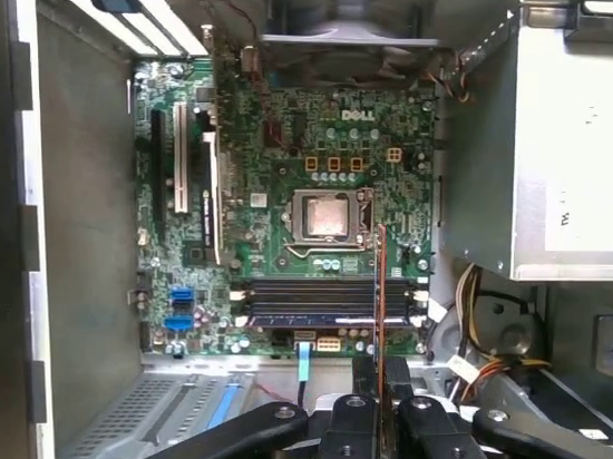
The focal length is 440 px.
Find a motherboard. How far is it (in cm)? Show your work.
Position in the image: (269, 183)
Edges: (137, 203), (430, 209)
Size in the image = sqrt((430 - 137)^2 + (209 - 203)^2) = 293 px
Real size: about 24.3 cm
Distance = focal length * real size / size in the image = 440 * 24.3 / 293 = 36.5 cm
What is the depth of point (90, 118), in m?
0.300
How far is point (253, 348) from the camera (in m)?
0.376
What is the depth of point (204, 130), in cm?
35.2
